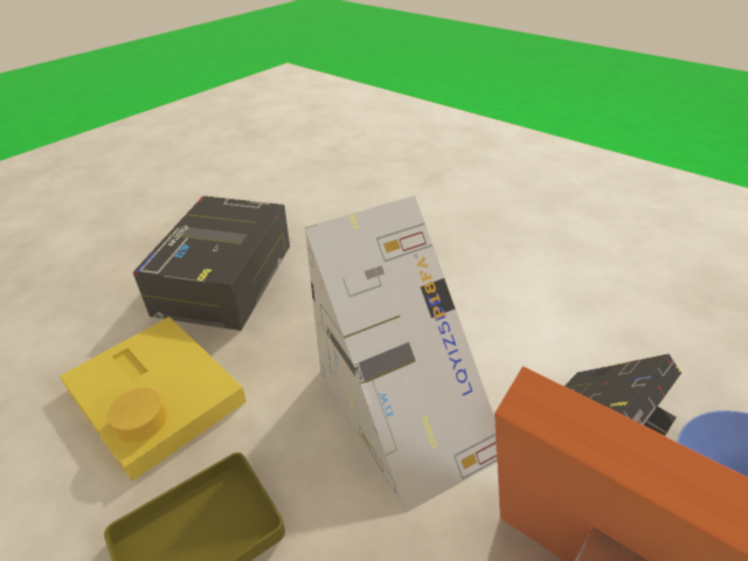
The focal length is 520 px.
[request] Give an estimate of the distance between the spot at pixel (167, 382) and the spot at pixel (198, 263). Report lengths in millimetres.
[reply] 113
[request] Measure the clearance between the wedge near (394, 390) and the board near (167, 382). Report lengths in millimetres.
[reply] 66
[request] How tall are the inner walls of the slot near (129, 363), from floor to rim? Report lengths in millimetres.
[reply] 4
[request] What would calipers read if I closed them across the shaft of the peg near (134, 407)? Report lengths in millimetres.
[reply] 37
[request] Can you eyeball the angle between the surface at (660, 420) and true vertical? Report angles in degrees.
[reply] 90
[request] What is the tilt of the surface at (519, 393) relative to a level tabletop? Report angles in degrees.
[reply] 19
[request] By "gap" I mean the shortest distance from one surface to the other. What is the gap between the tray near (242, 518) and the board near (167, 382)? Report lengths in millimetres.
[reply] 31
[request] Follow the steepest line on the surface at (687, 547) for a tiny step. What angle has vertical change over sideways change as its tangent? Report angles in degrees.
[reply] 71
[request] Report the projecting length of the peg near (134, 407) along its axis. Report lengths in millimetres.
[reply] 16
